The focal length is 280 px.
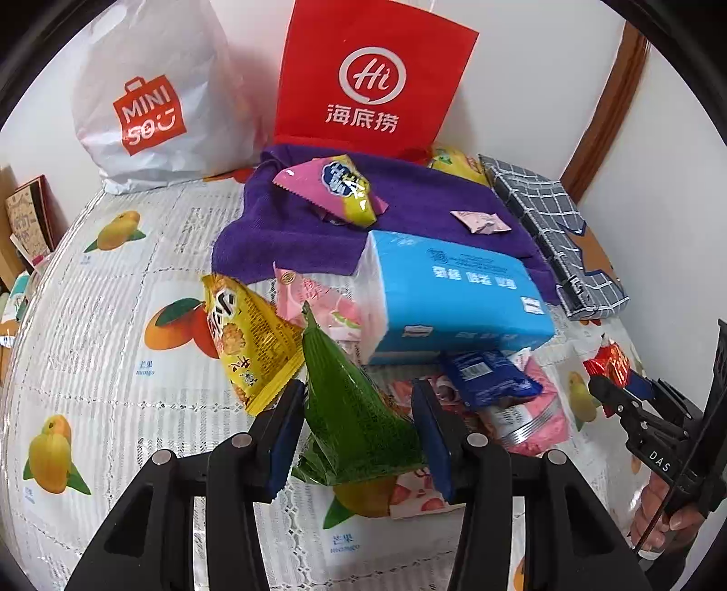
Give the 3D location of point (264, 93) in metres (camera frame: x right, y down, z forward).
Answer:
(-0.149, -0.352, 0.319)

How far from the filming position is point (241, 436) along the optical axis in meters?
0.07

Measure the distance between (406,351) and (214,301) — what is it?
12.3 centimetres

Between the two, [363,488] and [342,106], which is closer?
[363,488]

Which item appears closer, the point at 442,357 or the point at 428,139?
the point at 442,357

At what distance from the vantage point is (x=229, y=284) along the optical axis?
14.3 centimetres

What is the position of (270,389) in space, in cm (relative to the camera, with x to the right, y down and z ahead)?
(-5.5, 4.6, 16.5)

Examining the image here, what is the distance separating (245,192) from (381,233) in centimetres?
13.9

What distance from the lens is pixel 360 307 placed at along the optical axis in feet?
0.70

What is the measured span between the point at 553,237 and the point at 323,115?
35.4cm

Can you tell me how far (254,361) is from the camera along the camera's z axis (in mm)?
155

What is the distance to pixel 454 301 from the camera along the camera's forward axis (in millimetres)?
173

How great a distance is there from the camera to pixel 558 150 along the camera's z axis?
1.510 feet

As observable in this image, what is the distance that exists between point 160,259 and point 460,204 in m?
0.40

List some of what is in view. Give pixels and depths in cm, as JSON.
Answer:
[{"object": "boxy blue tissue pack", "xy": [450, 296], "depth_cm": 17.4}, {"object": "yellow packet", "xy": [248, 337], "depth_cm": 15.2}, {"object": "crinkly green packet", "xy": [350, 409], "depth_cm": 8.9}]

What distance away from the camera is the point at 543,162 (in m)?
0.49

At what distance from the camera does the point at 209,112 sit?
219 millimetres

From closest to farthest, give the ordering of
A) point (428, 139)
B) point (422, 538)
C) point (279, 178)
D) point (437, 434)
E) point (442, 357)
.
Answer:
point (437, 434) → point (422, 538) → point (442, 357) → point (279, 178) → point (428, 139)
